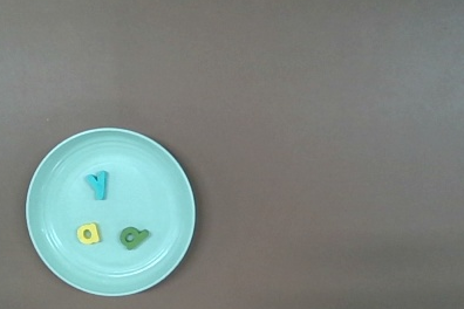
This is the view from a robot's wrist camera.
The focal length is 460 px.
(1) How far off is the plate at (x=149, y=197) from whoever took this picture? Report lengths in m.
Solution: Around 0.546 meters.
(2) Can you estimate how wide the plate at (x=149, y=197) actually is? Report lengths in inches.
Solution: Around 7.8 inches.
